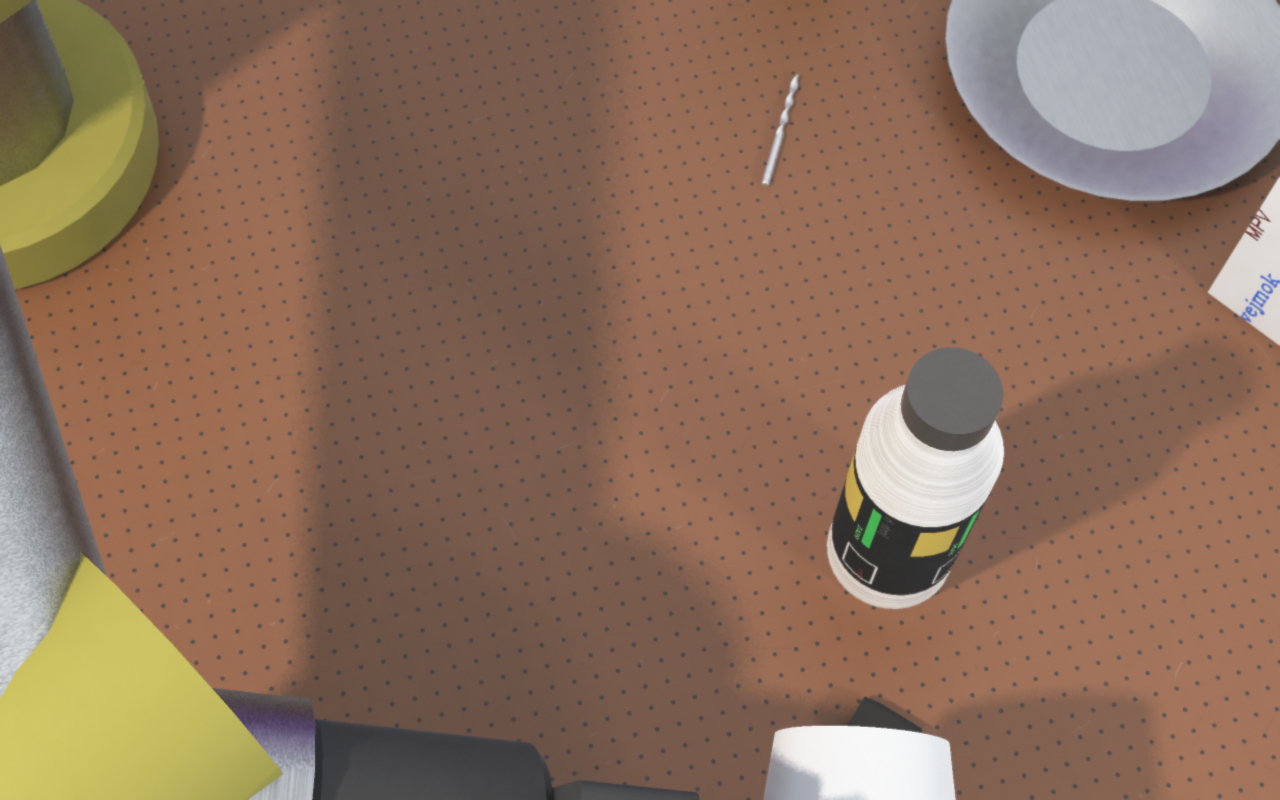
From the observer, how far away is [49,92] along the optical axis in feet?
2.336

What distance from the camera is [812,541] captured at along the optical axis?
70.7cm

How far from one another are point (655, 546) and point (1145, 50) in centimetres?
31.0

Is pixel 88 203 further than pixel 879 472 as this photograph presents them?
Yes

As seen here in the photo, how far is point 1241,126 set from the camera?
779mm

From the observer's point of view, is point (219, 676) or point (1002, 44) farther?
point (1002, 44)

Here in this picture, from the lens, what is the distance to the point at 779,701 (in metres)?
0.680

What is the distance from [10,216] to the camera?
718 millimetres

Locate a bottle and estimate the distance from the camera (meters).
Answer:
[918, 480], 0.603 meters

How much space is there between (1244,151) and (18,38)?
48.1 centimetres

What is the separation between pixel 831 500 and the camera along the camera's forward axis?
715mm

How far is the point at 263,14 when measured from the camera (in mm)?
805

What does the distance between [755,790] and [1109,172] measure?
0.294m

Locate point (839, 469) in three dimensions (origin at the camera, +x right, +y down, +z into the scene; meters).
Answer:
(0.076, 0.027, 0.720)

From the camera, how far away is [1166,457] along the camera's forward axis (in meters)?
0.727

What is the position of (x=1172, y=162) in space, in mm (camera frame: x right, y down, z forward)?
(219, -98, 773)

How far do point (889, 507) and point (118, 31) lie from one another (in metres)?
0.401
